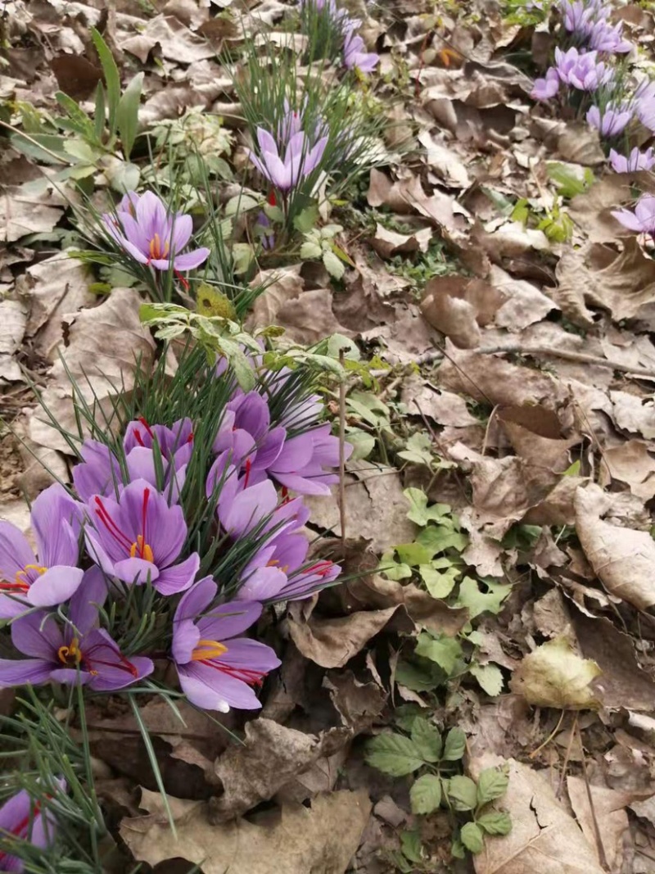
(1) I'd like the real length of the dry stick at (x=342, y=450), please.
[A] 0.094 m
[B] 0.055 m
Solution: A
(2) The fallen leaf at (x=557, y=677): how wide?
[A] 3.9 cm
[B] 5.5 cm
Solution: A
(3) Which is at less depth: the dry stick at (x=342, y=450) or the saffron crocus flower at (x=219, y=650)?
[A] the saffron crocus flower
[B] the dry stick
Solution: A
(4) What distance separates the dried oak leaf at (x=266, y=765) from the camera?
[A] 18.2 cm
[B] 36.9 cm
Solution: B
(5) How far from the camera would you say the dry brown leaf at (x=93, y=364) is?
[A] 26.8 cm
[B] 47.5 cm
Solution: B
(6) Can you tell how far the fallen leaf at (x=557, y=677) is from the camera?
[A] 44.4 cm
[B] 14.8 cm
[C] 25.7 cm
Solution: A
